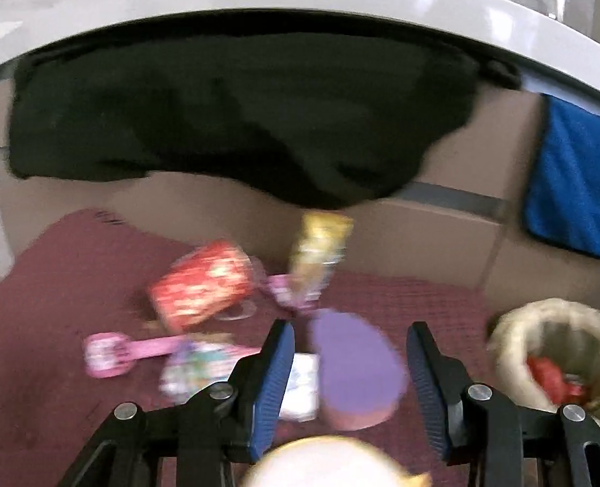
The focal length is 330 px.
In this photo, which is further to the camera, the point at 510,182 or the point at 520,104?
the point at 510,182

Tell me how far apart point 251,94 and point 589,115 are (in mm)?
361

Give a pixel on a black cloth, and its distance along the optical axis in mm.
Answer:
(241,117), 282 mm

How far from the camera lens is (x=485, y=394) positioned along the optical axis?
0.068 metres

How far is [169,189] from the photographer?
1.293 feet

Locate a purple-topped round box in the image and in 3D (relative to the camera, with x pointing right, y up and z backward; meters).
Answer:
[356,368], at (0.041, -0.096, -0.238)

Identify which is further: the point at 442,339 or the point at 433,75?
the point at 442,339

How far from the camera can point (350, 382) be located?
227mm

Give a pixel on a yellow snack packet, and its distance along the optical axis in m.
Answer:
(318, 250), 0.334 m

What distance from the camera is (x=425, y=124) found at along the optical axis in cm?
25.7

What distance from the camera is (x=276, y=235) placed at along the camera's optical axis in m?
0.395

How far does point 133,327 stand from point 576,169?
0.501 meters

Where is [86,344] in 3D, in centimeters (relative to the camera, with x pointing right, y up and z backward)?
(-19.1, -8.6, -23.6)

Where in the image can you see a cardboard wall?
(454,234)

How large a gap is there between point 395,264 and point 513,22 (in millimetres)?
304

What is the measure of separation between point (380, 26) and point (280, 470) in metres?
0.363

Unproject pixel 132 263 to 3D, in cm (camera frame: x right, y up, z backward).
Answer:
(-21.2, -2.5, -37.4)

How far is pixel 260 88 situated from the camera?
276mm

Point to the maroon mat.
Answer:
[27,394]

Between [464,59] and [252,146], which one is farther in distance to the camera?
[252,146]

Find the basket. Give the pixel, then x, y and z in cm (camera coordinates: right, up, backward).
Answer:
(572, 325), at (36.9, -11.7, -32.6)

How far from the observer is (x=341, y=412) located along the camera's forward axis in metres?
0.209

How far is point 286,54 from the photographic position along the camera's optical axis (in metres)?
0.270
